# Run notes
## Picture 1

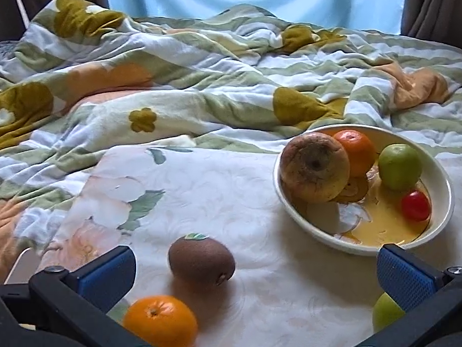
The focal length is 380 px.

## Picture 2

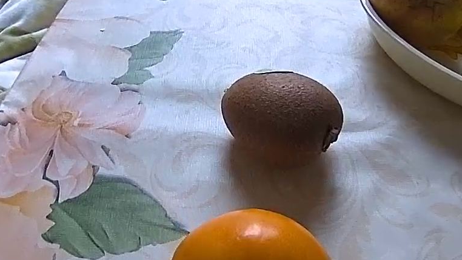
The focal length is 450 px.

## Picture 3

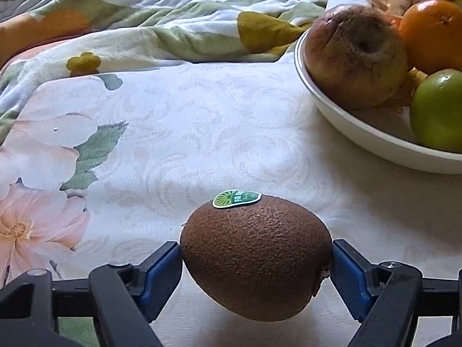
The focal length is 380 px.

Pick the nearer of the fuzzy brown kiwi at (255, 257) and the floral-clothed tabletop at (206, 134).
fuzzy brown kiwi
